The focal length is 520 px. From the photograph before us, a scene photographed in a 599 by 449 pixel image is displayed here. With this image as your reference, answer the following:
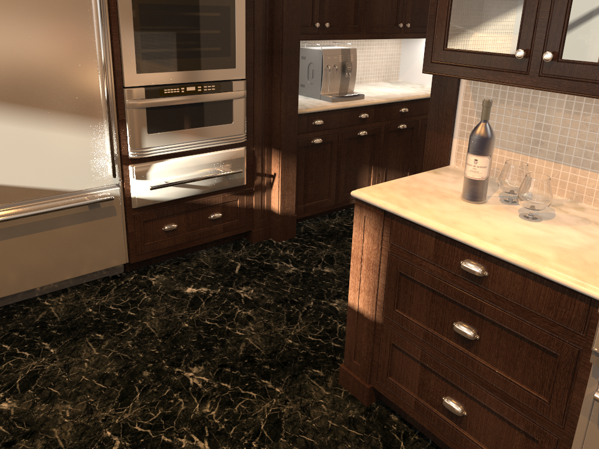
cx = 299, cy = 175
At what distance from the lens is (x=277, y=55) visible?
3251 millimetres

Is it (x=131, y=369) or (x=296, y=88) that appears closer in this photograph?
(x=131, y=369)

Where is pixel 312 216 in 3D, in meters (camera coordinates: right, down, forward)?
(0.10, 0.31, 4.03)

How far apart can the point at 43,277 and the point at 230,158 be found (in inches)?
49.2

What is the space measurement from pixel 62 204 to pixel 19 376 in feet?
2.82

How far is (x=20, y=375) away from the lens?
89.1 inches

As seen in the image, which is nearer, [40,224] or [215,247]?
[40,224]

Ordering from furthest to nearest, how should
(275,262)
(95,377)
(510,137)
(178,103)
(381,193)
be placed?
1. (275,262)
2. (178,103)
3. (95,377)
4. (510,137)
5. (381,193)

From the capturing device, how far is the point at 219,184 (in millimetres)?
3267

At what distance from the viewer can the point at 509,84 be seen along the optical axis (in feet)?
5.76

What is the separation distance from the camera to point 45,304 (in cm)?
279

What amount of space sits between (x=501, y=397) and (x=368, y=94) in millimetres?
2906

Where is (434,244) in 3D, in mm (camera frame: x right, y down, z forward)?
(456, 231, 1740)

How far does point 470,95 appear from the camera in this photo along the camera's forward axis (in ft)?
7.30

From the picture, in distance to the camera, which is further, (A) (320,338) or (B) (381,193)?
(A) (320,338)

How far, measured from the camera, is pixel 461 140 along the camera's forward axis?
230cm

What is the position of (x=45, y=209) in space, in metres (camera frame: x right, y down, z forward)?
(-1.29, 0.17, 2.63)

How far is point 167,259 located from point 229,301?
25.9 inches

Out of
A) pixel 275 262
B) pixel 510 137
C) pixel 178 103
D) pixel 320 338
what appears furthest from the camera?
pixel 275 262

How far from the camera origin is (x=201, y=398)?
7.10 ft

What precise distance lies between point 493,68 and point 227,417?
1674mm

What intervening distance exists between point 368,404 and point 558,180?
3.88ft

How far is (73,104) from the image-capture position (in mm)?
2616
